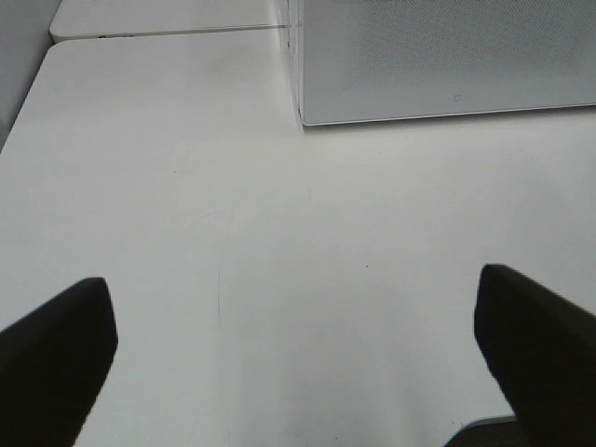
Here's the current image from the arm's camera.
Seen from the gripper's frame, the fingertips reach the microwave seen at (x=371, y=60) by moving 81mm right, 42mm up and 385mm forward.
